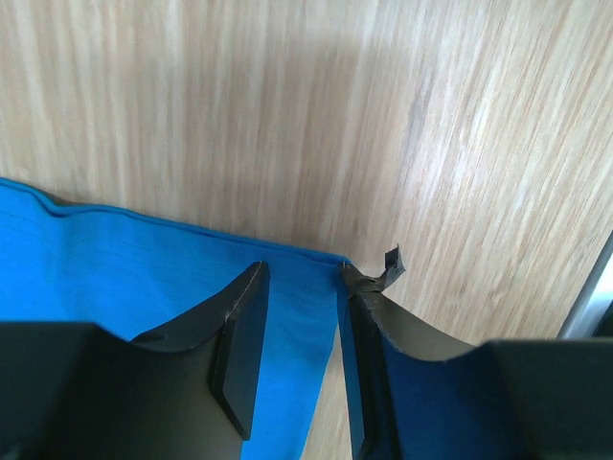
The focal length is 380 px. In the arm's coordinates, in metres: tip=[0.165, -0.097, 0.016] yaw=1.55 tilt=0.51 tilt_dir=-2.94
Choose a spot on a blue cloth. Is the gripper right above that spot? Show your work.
Blue cloth: pixel (124, 270)
Spot straight below the gripper: (303, 267)
Gap right in the image ≈ -0.077 m
Gap up in the image ≈ -0.006 m
Image right, in the arm's axes = (cos(yaw), sin(yaw)) = (cos(1.55), sin(1.55)) = (0.021, 1.000)
Image up, in the arm's axes = (-sin(yaw), cos(yaw)) = (-1.000, 0.021)
Move = gap right · image right + gap up · image up = -0.077 · (0.021, 1.000) + (-0.006) · (-1.000, 0.021) = (0.004, -0.077) m
Goal = tip + move = (0.165, -0.097) + (0.004, -0.077) = (0.169, -0.174) m
Length of the move = √(0.004² + (-0.077)²) = 0.077 m
Lined up (within 0.02 m)? 0.077 ≥ 0.02, so no
